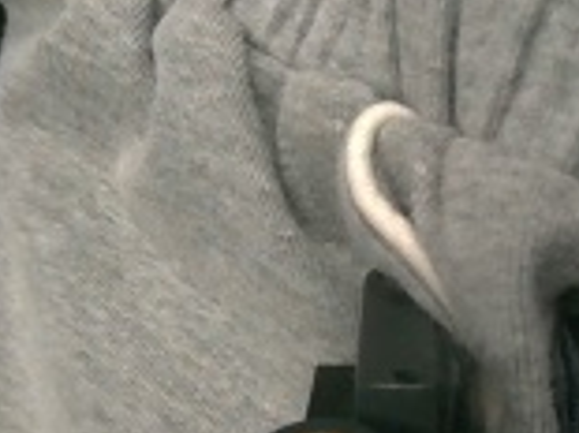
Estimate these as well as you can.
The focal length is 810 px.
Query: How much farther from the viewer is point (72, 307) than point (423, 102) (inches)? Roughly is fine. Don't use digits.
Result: Two inches
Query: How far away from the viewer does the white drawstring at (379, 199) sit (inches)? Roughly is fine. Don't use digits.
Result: Four inches
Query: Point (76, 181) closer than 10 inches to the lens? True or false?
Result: True
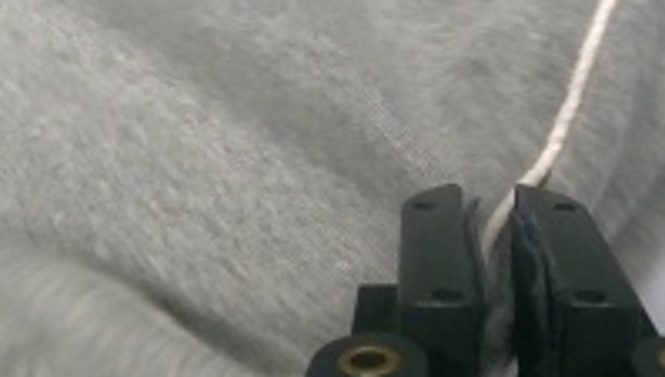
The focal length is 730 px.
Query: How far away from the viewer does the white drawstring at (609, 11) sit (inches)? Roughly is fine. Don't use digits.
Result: Six inches
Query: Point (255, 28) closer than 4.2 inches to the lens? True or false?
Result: False
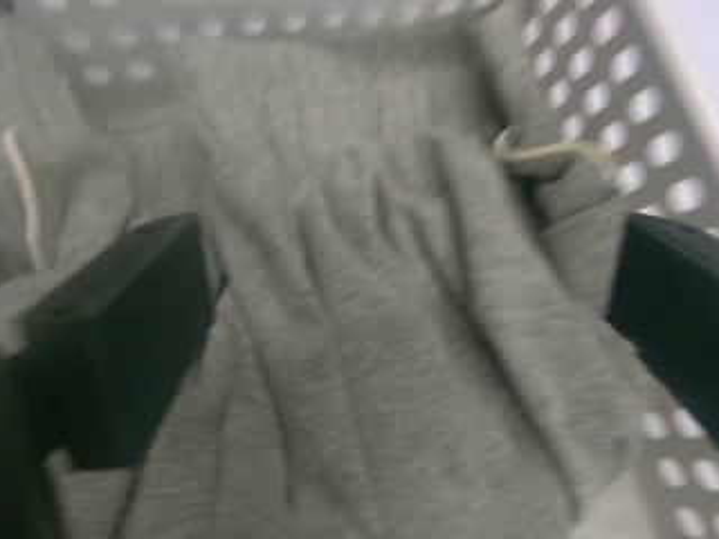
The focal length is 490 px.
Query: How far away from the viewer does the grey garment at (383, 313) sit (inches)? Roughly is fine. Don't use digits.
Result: Five inches
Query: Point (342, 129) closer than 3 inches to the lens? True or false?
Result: False
